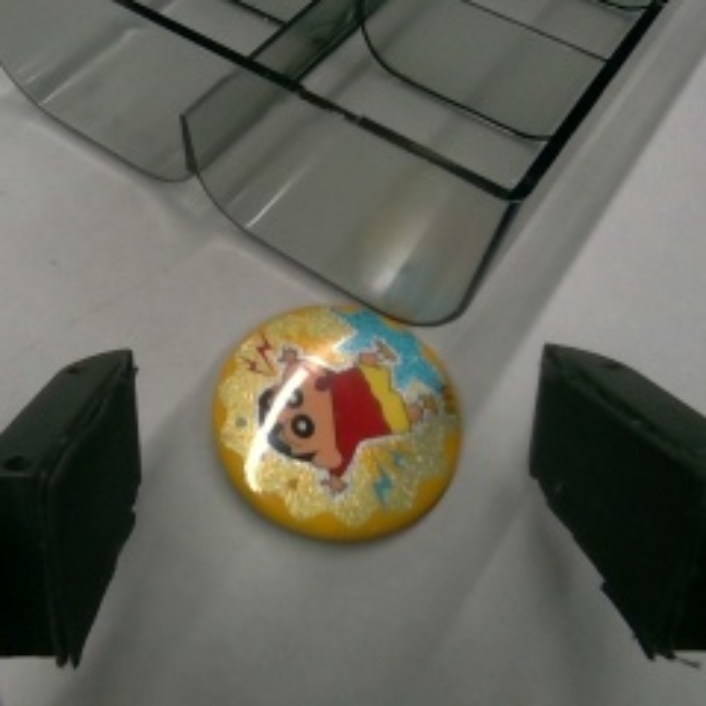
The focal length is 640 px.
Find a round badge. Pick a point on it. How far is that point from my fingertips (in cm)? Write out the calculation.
Where the fingertips would meet: pixel (325, 395), depth ≈ 11.4 cm
Round badge: pixel (336, 419), depth ≈ 11.1 cm
Ahead = object depth - fingertip depth = 11.1 - 11.4 = -0.3 cm
Right of the fingertips ≈ 0.2 cm
Down from the fingertips ≈ 0.4 cm
Total distance = sqrt(ahead^2 + right^2 + down^2) = sqrt((-0.3)^2 + 0.2^2 + 0.4^2) = 0.5 cm
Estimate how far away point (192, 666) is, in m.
0.10
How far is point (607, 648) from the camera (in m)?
0.10
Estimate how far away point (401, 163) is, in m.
0.09
